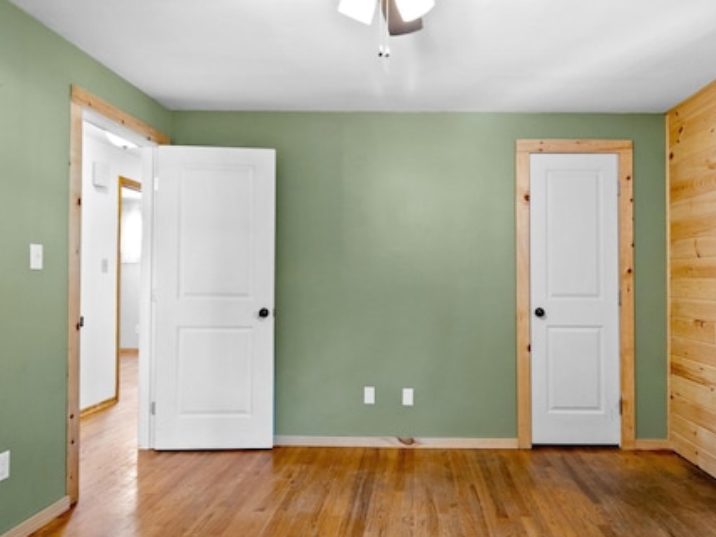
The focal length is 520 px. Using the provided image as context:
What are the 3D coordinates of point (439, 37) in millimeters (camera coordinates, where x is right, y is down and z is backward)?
(412, -1149, -2566)

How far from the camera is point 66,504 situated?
9.30 ft

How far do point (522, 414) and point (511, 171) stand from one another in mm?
1732

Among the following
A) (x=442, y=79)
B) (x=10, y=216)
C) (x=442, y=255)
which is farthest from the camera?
(x=442, y=255)

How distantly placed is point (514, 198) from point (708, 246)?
1.28 meters

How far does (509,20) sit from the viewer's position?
7.77 ft

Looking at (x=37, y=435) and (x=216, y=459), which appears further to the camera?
(x=216, y=459)

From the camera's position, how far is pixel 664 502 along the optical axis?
8.49 feet

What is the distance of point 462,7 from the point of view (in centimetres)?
228

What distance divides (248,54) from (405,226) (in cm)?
151

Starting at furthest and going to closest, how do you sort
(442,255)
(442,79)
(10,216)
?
1. (442,255)
2. (442,79)
3. (10,216)

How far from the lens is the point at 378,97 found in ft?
11.4

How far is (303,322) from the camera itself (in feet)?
12.5

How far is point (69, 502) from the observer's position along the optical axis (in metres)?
2.87

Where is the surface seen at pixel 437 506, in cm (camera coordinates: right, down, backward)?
(42, 124, -267)

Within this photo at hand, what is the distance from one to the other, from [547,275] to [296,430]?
6.93ft

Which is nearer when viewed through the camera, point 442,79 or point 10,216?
point 10,216

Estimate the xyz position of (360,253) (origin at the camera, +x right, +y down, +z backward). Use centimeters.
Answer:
(3, -11, -377)

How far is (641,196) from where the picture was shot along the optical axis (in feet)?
11.5

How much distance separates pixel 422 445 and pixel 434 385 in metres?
0.43

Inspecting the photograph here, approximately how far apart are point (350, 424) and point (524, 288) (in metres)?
1.58

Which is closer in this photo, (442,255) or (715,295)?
(715,295)

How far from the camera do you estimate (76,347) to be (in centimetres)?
292
